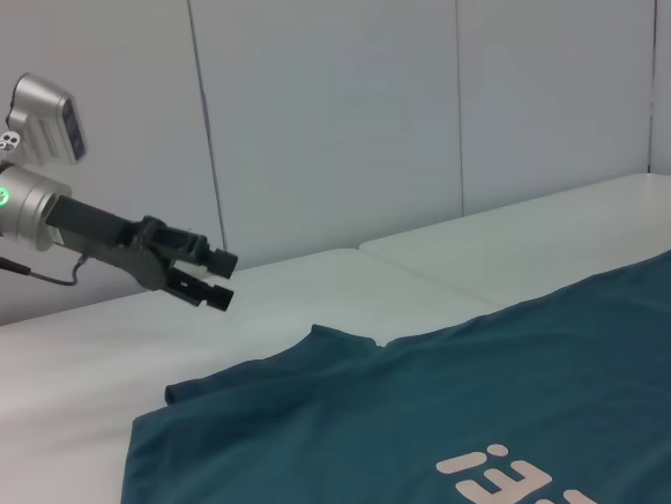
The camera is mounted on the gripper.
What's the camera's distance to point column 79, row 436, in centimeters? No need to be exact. 54
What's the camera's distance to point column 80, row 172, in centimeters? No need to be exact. 84
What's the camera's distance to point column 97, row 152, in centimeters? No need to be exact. 84
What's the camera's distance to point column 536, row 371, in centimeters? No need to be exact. 56
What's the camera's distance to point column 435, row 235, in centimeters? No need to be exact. 99
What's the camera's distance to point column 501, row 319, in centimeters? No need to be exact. 66
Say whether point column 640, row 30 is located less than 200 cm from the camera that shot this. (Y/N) Y.
